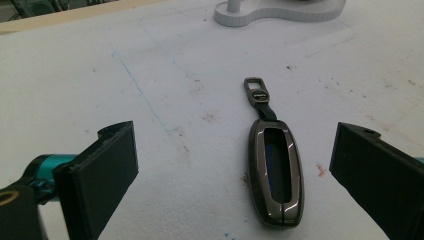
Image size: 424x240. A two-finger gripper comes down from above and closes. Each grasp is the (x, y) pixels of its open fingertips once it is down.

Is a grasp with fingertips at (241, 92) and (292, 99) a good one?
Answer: No

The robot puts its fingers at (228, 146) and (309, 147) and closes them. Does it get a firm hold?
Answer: Yes

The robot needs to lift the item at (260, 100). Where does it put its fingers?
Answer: [[233, 133], [300, 136]]

